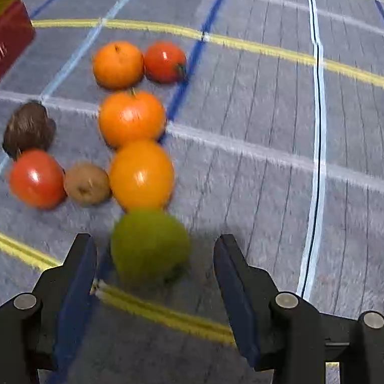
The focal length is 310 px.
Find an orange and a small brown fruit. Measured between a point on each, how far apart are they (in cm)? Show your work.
Orange: at (142, 174), depth ≈ 15.2 cm
Small brown fruit: at (86, 183), depth ≈ 16.1 cm
Offset across the image ≈ 3.0 cm
Depth offset = 16.1 - 15.2 = 0.9 cm
Distance = √(offset across the image² + depth offset²) = √(3.0² + 0.9²) = 3.1 cm
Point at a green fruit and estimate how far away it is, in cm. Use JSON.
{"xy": [150, 246], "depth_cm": 13.0}
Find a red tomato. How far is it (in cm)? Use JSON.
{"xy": [36, 179], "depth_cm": 16.2}
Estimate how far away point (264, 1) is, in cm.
29.2
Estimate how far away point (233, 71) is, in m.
0.229
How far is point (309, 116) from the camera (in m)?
0.199
